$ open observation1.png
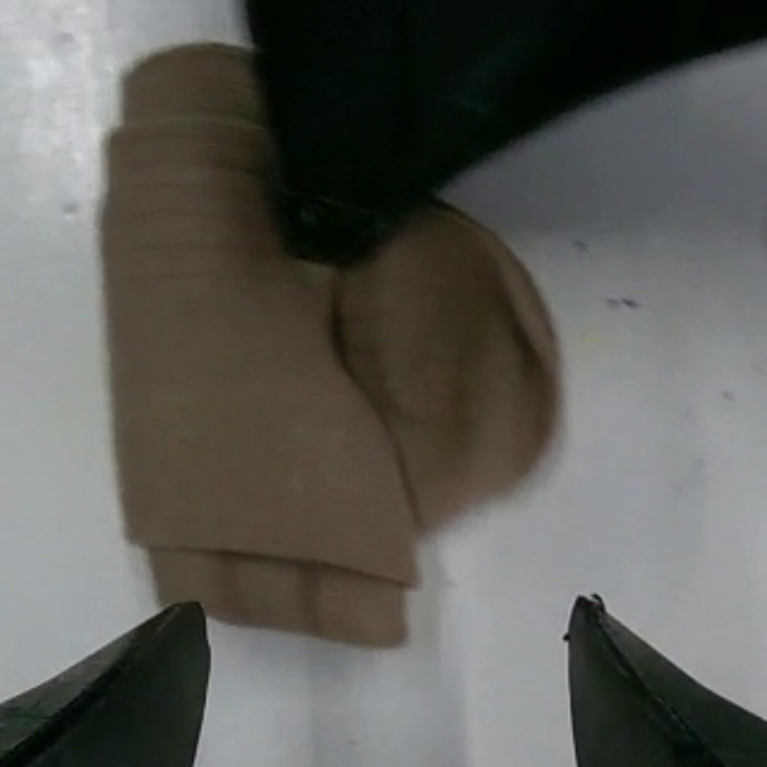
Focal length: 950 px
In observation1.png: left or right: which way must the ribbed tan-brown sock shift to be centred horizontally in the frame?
Right
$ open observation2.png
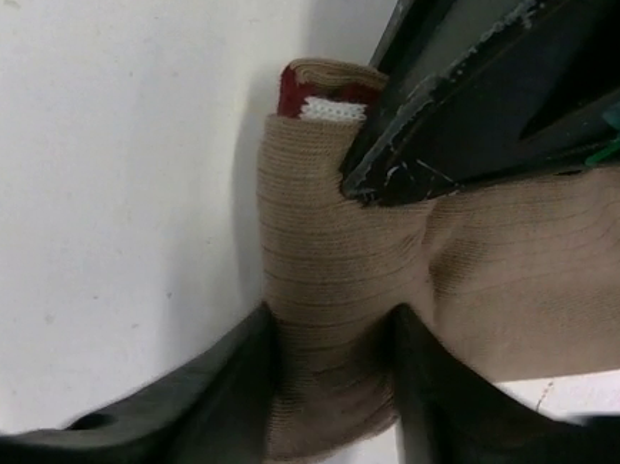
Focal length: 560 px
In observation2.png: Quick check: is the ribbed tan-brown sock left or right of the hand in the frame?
Right
